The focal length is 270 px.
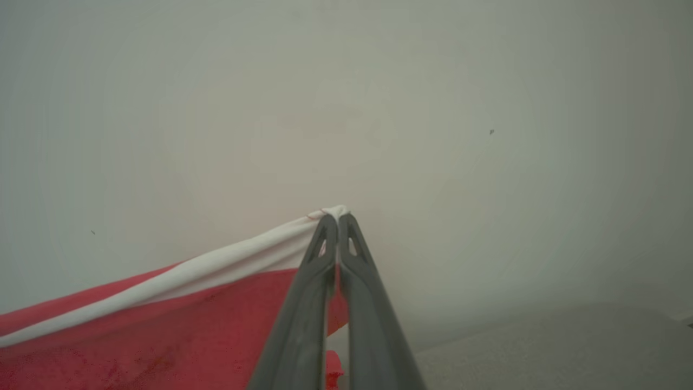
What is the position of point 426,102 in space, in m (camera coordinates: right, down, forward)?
(0.095, -0.136, 0.318)

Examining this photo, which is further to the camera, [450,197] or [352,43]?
[450,197]

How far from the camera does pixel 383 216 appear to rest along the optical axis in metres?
0.369

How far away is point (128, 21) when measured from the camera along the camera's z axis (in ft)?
0.942

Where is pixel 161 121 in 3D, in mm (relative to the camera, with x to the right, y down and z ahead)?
(-234, -118, 323)

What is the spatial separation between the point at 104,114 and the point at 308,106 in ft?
0.854

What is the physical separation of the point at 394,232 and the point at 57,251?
1.713 ft

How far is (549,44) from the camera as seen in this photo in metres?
0.292

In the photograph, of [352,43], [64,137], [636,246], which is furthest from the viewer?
[636,246]

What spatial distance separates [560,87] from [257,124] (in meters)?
0.372

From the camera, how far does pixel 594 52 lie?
0.967 ft

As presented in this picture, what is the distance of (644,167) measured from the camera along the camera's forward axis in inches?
13.43

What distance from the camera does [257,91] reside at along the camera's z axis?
0.312 meters

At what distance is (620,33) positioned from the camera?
0.285m

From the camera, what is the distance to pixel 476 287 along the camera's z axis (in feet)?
1.361

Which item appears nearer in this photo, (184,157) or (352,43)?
(352,43)

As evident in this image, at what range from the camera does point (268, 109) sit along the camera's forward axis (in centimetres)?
32.0

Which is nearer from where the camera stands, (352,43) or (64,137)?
(352,43)

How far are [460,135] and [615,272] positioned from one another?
14.25 inches

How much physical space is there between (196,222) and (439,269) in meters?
0.363

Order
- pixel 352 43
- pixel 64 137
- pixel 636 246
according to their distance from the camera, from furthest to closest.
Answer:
pixel 636 246 > pixel 64 137 > pixel 352 43

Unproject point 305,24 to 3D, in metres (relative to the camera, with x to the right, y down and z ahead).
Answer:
(-0.048, -0.213, 0.290)
